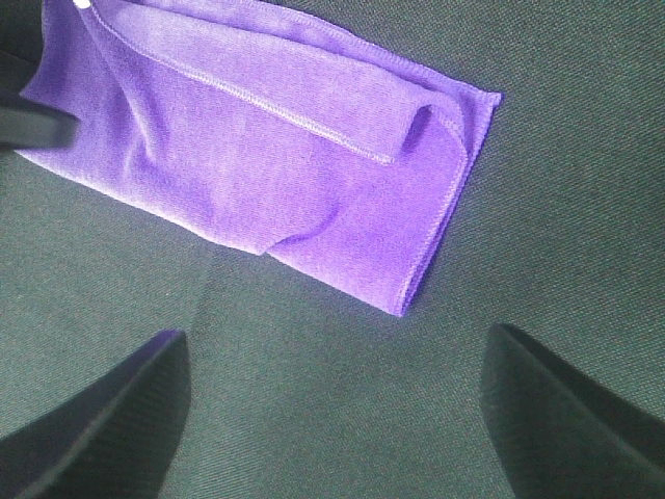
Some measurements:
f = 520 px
Prompt: How far is it, along the gripper's heading, from the fingertips to the towel at (280, 155)? Give it in cm.
Response: 21.3

Prompt: does the gripper need to shift right to line up with the towel at (280, 155)
(Y/N)
Response: N

Prompt: Find the gripper-frame vertical offset from the pointing axis to the towel at (280, 155). Give it in cm.
Response: up 1.0

